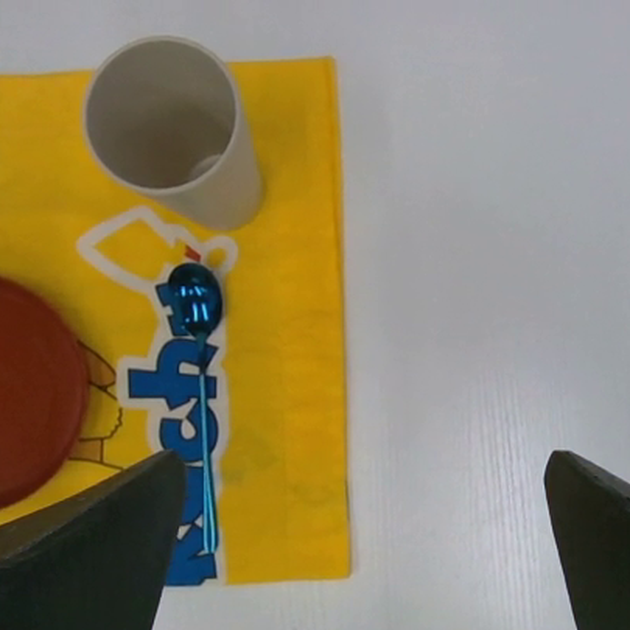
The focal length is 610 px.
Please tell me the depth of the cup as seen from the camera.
~389 millimetres

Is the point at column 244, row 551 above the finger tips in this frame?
no

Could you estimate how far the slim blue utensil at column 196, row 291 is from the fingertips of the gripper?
~312 millimetres

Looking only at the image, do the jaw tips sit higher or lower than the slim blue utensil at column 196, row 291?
lower

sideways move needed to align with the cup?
132 millimetres to the left

